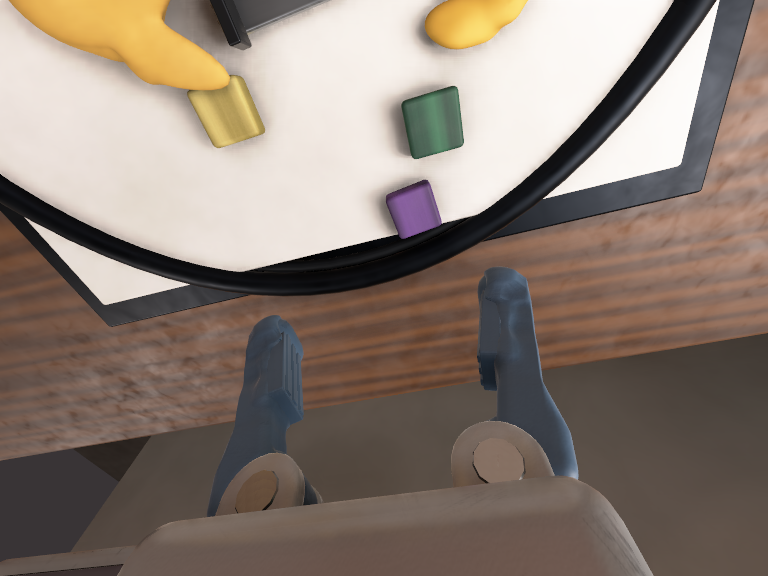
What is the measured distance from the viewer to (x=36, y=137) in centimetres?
35.1

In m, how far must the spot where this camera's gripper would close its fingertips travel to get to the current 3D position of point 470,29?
0.300

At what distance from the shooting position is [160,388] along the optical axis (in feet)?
2.043

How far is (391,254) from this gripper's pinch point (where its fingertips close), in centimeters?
31.7

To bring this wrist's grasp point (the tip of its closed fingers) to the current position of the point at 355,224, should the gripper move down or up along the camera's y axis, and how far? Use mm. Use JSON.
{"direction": "up", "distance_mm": 94}

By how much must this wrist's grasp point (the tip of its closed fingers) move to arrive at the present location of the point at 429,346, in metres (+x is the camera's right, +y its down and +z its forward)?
(0.083, 0.096, 0.433)

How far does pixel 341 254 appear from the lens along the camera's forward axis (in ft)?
1.472

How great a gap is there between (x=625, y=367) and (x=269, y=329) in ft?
5.647

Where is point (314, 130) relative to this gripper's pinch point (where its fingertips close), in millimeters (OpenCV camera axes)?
(-79, -188, 222)

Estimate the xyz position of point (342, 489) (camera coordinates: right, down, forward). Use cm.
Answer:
(-16.9, 82.1, 124.4)

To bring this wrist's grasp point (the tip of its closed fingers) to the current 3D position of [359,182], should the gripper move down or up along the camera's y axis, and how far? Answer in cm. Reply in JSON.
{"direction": "up", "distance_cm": 14.0}

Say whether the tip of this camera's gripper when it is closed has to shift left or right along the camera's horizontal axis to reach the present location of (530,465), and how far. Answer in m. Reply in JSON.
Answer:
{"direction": "right", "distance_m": 0.027}

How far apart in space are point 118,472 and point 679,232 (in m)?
3.380

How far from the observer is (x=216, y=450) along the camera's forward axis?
1567 millimetres

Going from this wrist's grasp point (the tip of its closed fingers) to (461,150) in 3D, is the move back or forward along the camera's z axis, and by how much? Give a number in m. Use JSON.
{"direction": "forward", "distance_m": 0.232}

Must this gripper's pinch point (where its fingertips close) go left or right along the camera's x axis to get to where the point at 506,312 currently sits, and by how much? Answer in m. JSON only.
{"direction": "right", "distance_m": 0.037}

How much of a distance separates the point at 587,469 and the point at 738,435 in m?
0.520

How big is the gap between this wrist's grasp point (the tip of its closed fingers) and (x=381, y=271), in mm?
304

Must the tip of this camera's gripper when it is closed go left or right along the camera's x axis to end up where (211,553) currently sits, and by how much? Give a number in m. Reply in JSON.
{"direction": "left", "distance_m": 0.025}

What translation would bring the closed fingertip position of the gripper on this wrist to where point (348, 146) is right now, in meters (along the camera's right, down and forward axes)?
(-0.041, -0.174, 0.231)
